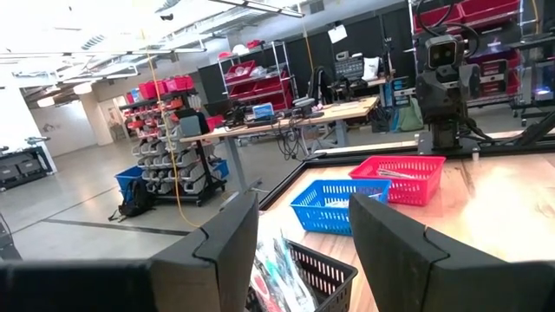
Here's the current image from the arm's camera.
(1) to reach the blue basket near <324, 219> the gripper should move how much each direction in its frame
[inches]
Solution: 2.5 to the right; 7.8 down; 12.0 forward
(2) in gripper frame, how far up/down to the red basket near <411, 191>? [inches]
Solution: 6.4 down
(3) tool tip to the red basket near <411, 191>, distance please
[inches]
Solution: 17.2
